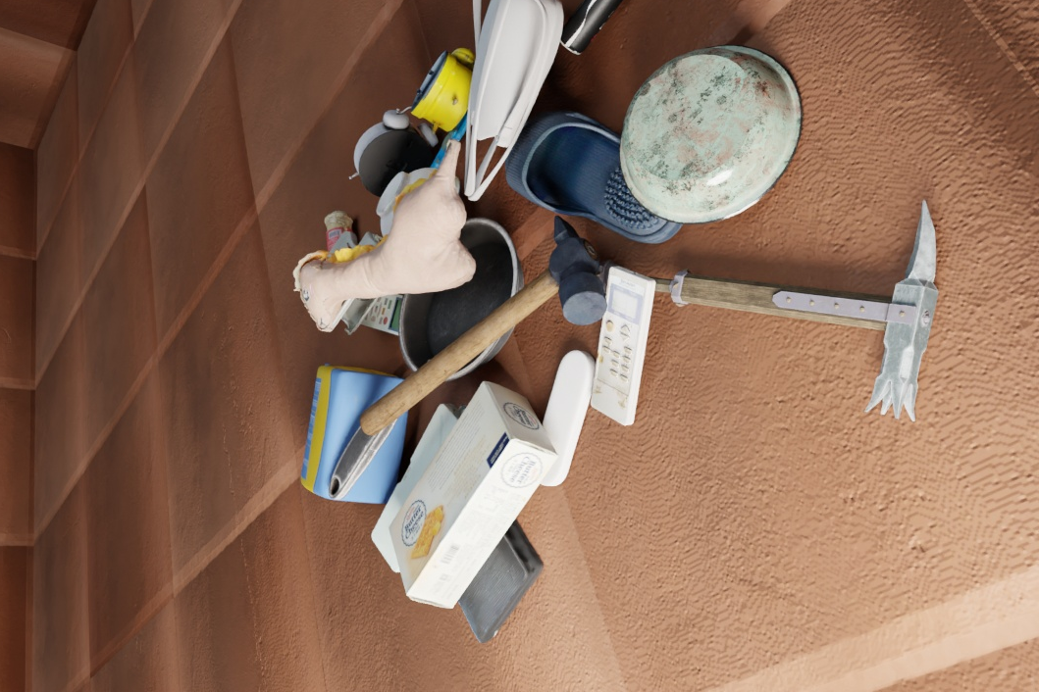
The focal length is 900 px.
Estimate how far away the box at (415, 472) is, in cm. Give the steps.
Edge pixels: (445, 403), (384, 560)
Actual size: about 18.8 cm
Size in the image = sqrt((445 - 384)^2 + (560 - 403)^2) = 168 px
Distance from the camera = focal length * actual size / size in the image = 900 * 18.8 / 168 = 100.7 cm
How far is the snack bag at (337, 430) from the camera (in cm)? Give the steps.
Edge pixels: (365, 369), (346, 501)
Actual size: about 16.9 cm
Size in the image = sqrt((365 - 346)^2 + (501 - 369)^2) = 133 px
Distance from the camera = focal length * actual size / size in the image = 900 * 16.9 / 133 = 114.4 cm
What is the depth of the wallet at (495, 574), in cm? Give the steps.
Edge pixels: (530, 542), (470, 627)
Actual size: about 10.7 cm
Size in the image = sqrt((530 - 470)^2 + (627 - 542)^2) = 104 px
Distance from the camera = focal length * actual size / size in the image = 900 * 10.7 / 104 = 92.6 cm
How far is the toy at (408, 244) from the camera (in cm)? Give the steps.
Edge pixels: (457, 143), (319, 330)
Actual size: about 26.2 cm
Size in the image = sqrt((457 - 319)^2 + (330 - 143)^2) = 232 px
Distance from the camera = focal length * actual size / size in the image = 900 * 26.2 / 232 = 101.6 cm
